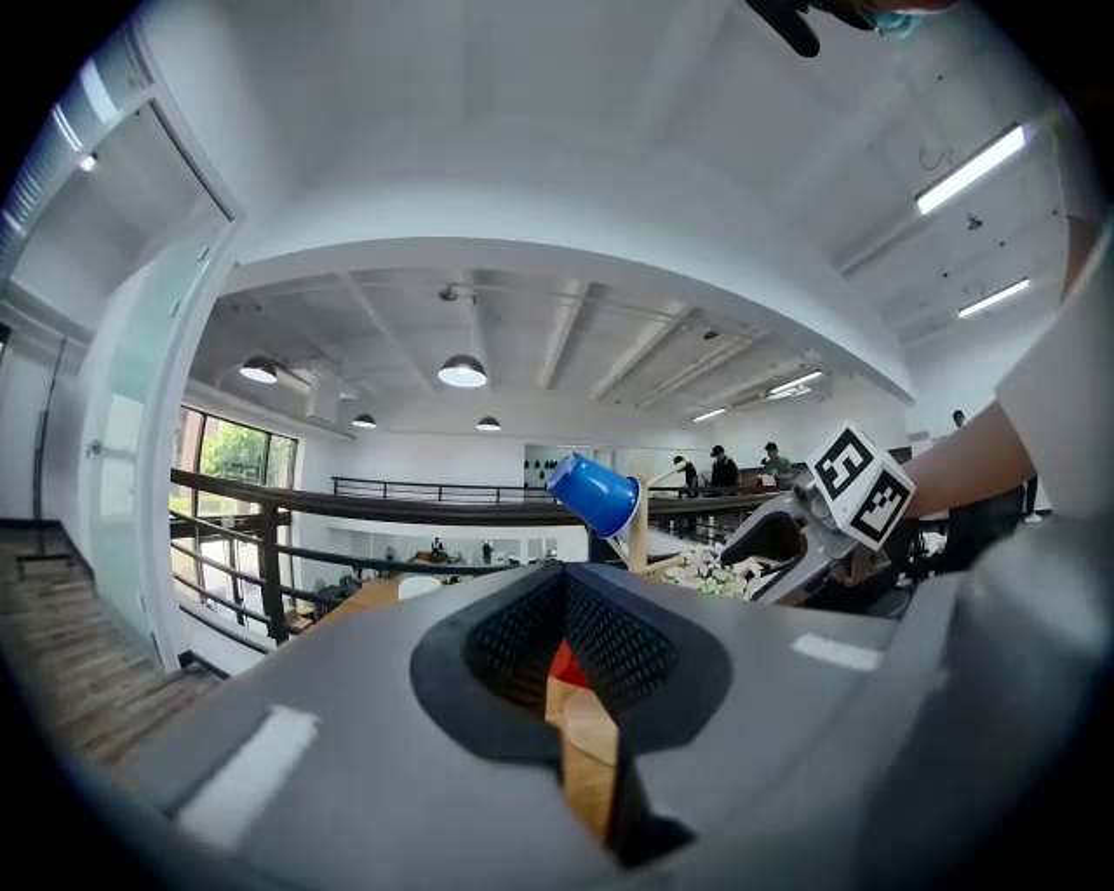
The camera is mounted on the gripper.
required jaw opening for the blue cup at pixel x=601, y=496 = 5 cm
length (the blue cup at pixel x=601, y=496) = 9 cm
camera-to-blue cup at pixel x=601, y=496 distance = 24 cm
